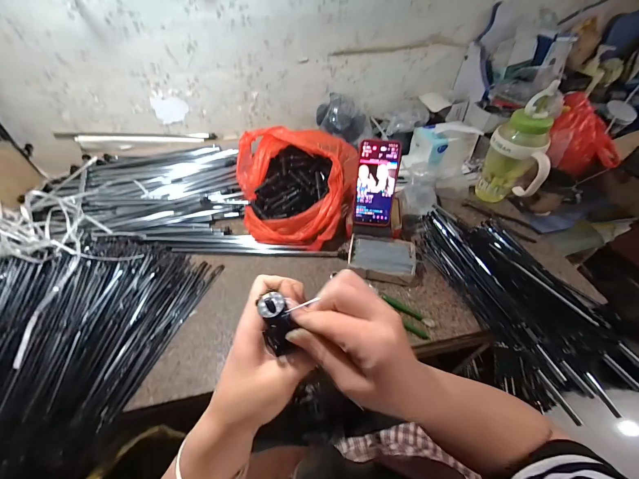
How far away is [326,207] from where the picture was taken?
564 millimetres

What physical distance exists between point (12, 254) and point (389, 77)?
91.7cm

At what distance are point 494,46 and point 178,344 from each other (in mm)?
1063

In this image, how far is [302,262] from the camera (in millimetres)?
589

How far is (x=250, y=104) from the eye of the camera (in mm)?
770

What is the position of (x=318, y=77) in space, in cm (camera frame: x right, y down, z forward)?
(-0.2, -43.1, 74.8)

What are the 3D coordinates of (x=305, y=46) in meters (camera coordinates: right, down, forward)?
(-0.036, -0.475, 0.691)

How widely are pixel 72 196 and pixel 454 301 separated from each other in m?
0.83

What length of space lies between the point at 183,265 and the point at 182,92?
0.45m

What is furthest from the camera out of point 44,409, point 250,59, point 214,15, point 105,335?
point 250,59

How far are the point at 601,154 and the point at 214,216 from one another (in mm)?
992

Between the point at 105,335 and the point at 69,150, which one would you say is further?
the point at 69,150

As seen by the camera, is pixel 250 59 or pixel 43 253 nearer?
pixel 43 253

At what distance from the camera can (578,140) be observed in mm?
726

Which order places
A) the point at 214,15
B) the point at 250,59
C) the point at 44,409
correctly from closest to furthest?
the point at 44,409
the point at 214,15
the point at 250,59

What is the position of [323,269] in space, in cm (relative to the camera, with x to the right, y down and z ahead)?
(0.8, 6.3, 58.1)

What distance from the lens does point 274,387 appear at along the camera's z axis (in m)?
0.19

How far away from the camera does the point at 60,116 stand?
27.14 inches

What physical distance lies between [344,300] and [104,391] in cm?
45.2

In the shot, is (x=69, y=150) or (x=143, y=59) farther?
(x=69, y=150)

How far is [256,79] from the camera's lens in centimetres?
72.7

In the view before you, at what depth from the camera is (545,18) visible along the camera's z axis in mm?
764

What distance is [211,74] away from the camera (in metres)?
0.70
